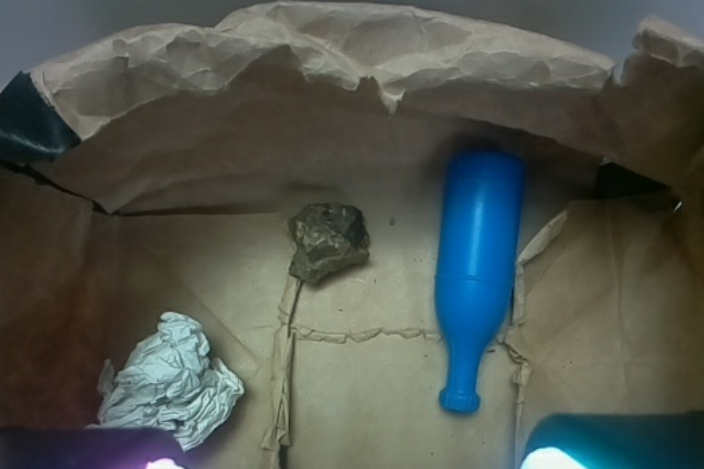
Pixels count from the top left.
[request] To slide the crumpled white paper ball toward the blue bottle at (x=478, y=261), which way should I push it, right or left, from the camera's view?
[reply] Right.
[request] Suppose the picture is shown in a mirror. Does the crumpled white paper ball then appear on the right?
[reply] Yes.
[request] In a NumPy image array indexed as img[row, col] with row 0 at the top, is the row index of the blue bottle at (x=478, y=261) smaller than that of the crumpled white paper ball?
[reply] Yes.
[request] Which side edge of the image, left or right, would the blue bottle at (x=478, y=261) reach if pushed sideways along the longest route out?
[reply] Left.
